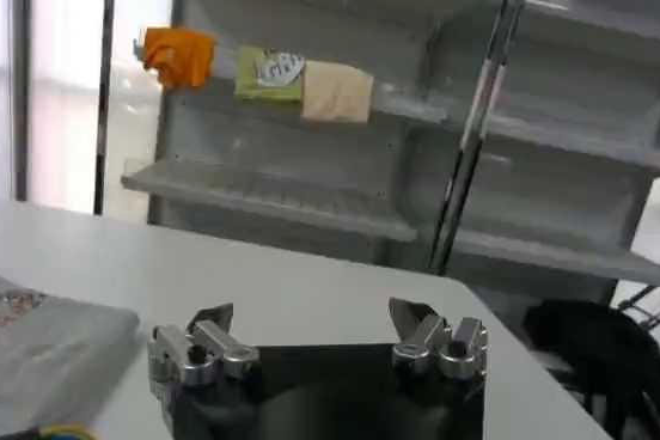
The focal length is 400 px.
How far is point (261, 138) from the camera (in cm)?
150.7
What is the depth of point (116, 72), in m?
1.037
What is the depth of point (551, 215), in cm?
161.5
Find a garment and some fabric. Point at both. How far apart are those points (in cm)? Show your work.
Garment: pixel (269, 71), depth ≈ 109.7 cm
Fabric: pixel (178, 49), depth ≈ 106.7 cm
Gap in the image plane ≈ 24.9 cm
Depth gap = 109.7 - 106.7 = 3.0 cm
Straight-line distance = sqrt(gap in the image plane^2 + depth gap^2) = sqrt(24.9^2 + 3.0^2) = 25.1 cm
